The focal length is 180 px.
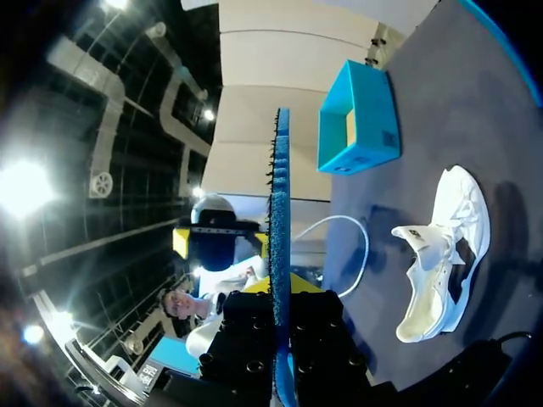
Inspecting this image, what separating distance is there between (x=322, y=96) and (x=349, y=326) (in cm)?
238.2

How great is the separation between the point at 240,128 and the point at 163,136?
9.914ft

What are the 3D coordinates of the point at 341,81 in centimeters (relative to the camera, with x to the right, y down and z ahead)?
(19.8, -43.6, 47.7)

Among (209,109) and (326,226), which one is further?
(209,109)

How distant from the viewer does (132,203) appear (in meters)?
3.000

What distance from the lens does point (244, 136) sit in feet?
6.477

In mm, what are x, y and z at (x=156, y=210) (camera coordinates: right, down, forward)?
(-3305, 56, 3796)

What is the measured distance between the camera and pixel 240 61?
5.064 ft

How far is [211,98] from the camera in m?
4.272

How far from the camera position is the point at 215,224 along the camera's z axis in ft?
0.892

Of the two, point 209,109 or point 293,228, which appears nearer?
point 293,228

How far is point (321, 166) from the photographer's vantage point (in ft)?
2.405

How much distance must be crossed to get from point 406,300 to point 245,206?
1785 mm

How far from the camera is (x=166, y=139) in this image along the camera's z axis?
361.3cm

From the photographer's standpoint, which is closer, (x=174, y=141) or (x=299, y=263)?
(x=299, y=263)

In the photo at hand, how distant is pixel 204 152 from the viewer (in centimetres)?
516.1

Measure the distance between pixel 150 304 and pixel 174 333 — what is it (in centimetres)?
135.8
